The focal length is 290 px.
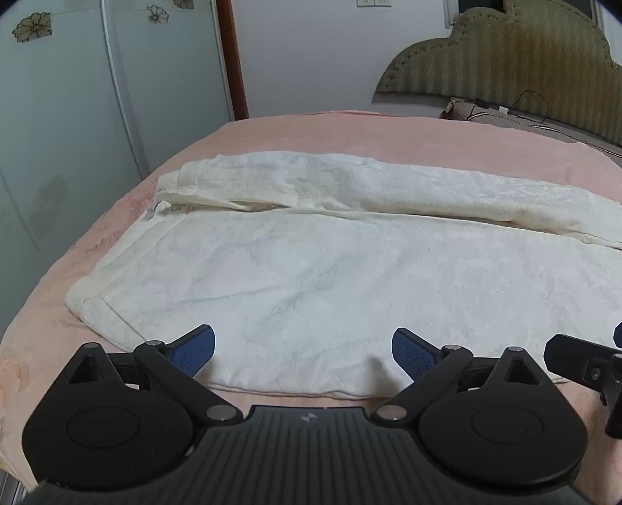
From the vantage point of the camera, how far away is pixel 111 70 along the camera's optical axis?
23.29 inches

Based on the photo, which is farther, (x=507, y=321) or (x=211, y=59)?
(x=211, y=59)

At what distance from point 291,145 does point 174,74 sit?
0.868 metres

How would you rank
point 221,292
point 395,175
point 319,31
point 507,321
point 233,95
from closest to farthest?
point 507,321 → point 221,292 → point 395,175 → point 319,31 → point 233,95

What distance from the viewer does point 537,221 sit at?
253mm

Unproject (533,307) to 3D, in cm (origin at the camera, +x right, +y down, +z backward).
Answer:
(20.1, 4.2, -19.7)

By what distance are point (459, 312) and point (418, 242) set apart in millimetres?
88

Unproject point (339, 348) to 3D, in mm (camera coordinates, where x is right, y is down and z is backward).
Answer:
(22, 59, -189)

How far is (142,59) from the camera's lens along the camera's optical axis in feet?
2.369

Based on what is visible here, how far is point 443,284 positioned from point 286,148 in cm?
39.8

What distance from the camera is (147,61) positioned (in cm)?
75.1

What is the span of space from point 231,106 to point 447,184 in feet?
5.062

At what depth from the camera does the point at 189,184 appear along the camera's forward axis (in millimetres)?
348

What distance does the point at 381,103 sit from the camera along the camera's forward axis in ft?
4.479

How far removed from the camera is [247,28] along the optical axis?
1194mm

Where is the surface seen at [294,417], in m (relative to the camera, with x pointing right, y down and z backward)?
(-0.003, 0.036, -0.060)

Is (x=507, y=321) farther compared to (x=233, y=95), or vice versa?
(x=233, y=95)

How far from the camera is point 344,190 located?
307 mm

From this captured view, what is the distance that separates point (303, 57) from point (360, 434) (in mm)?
1669

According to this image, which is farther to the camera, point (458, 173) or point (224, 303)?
point (458, 173)

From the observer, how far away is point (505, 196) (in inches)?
11.41

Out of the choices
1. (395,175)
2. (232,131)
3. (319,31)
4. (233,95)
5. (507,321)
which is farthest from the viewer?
(233,95)

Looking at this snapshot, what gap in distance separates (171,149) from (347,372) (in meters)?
1.149
